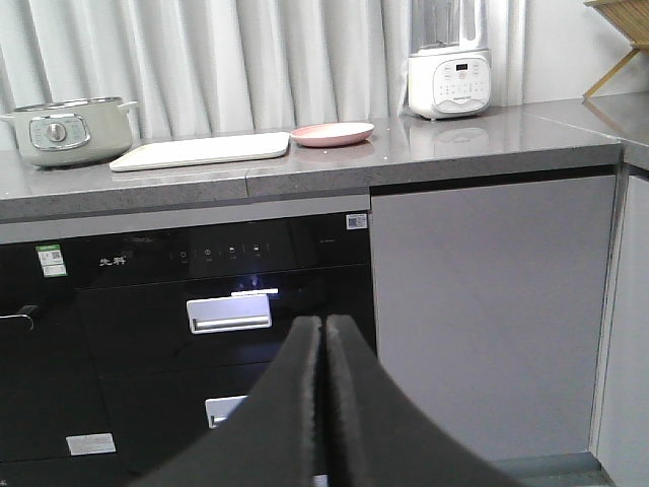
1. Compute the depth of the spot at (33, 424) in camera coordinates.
Roughly 1.108 meters from the viewpoint.
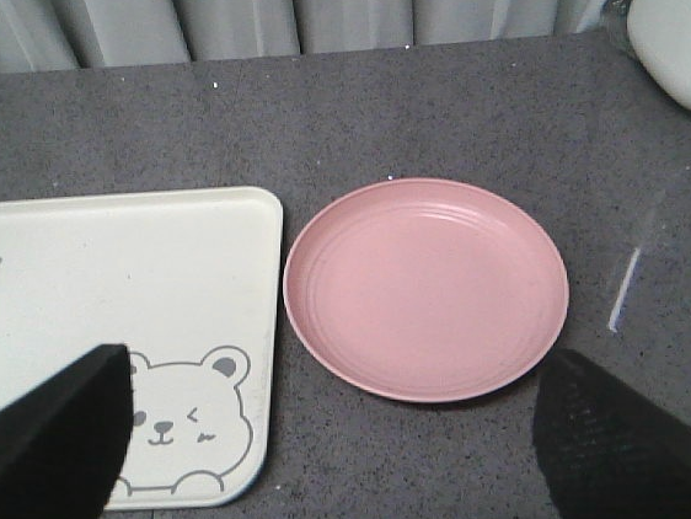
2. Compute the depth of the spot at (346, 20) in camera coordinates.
Roughly 0.681 meters from the viewpoint.
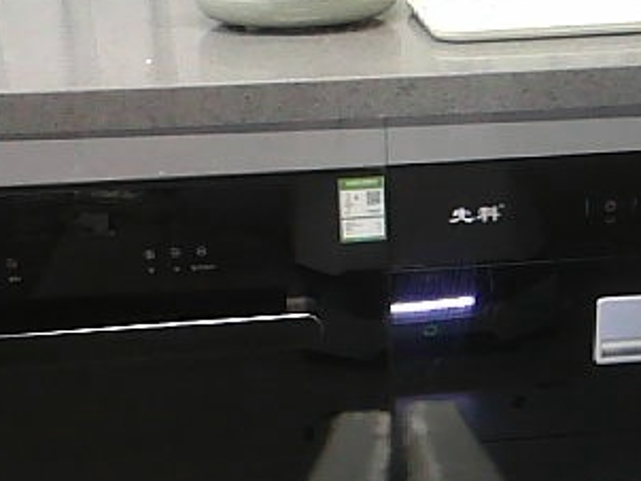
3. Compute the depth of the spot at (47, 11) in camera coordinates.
Roughly 1.393 meters from the viewpoint.
